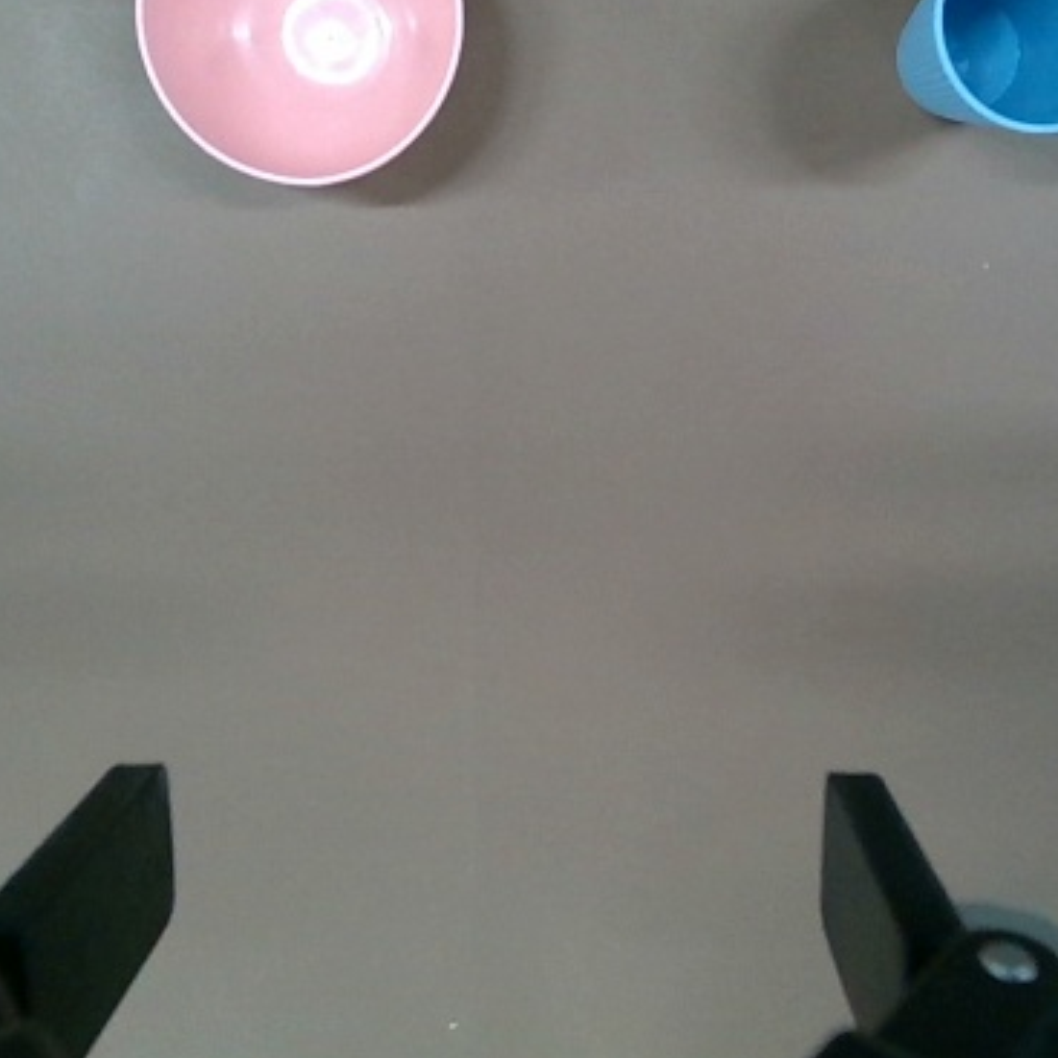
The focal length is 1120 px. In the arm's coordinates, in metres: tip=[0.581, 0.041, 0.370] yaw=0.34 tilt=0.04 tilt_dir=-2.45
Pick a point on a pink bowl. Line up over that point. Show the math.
Pink bowl: pixel (301, 4)
Going straight down, the gripper lands at: (576, 416)
Error right in the picture: about -0.123 m
Error up in the picture: about 0.190 m
Picture right, in the arm's axes = (cos(yaw), sin(yaw)) = (cos(0.34), sin(0.34)) = (0.943, 0.333)
Picture up, in the arm's axes = (-sin(yaw), cos(yaw)) = (-0.333, 0.943)
Move = error right * picture right + error up * picture up = -0.123 * (0.943, 0.333) + 0.190 * (-0.333, 0.943) = (-0.179, 0.138) m
New position = tip + move = (0.581, 0.041) + (-0.179, 0.138) = (0.402, 0.179) m
Distance to move = sqrt((-0.179)^2 + 0.138^2) = 0.226 m
Already lined up (within 0.02 m)? 0.226 >= 0.02, so no
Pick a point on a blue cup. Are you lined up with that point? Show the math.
Blue cup: pixel (1039, 33)
Going straight down, the gripper lands at: (576, 416)
Error right in the picture: about 0.201 m
Error up in the picture: about 0.171 m
Picture right, in the arm's axes = (cos(yaw), sin(yaw)) = (cos(0.34), sin(0.34)) = (0.943, 0.333)
Picture up, in the arm's axes = (-sin(yaw), cos(yaw)) = (-0.333, 0.943)
Move = error right * picture right + error up * picture up = 0.201 * (0.943, 0.333) + 0.171 * (-0.333, 0.943) = (0.133, 0.228) m
New position = tip + move = (0.581, 0.041) + (0.133, 0.228) = (0.714, 0.269) m
Distance to move = sqrt(0.133^2 + 0.228^2) = 0.264 m
Lined up (within 0.02 m)? 0.264 >= 0.02, so no
